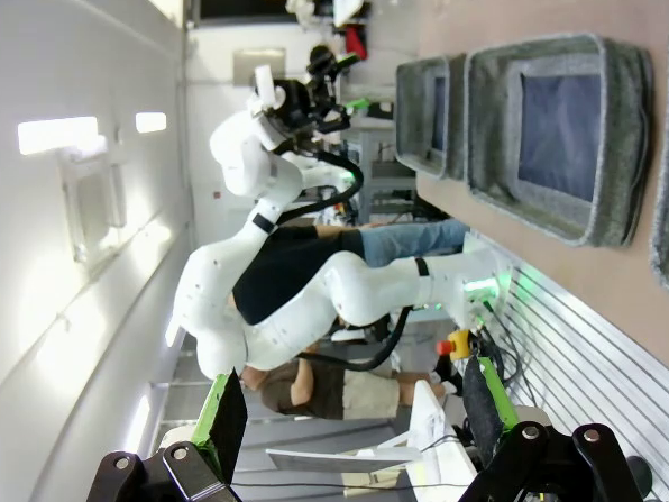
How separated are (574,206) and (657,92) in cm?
19.1

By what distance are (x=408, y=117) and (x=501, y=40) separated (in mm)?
344

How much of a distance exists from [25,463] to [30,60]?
219.0 cm

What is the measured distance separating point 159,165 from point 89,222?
1.97m

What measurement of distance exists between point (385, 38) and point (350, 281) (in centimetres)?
379.5

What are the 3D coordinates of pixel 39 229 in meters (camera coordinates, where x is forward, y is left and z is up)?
(1.917, 1.682, 0.139)

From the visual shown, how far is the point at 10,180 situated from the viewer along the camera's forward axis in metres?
1.63

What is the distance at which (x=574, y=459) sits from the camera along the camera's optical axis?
8.2 centimetres

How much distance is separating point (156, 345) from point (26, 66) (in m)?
2.84

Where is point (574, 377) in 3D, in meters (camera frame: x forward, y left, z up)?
(0.637, -0.439, -0.229)

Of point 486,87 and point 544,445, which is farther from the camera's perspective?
point 486,87

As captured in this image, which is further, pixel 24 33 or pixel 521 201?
pixel 24 33

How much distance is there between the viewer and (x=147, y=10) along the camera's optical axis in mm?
3720

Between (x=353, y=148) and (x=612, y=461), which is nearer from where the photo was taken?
(x=612, y=461)

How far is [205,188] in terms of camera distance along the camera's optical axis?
223.23 inches

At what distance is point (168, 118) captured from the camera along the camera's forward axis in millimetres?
4724

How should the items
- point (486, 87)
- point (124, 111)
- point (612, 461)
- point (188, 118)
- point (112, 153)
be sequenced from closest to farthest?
point (612, 461) < point (486, 87) < point (112, 153) < point (124, 111) < point (188, 118)

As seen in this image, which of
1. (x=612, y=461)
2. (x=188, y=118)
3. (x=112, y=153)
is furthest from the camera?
(x=188, y=118)

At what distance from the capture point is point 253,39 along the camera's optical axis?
17.221ft

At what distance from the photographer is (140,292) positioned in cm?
347.9

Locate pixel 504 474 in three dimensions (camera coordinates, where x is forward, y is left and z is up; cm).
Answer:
(7.8, -3.9, -5.1)

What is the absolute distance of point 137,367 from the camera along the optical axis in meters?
3.16

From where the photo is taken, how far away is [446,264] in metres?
0.92
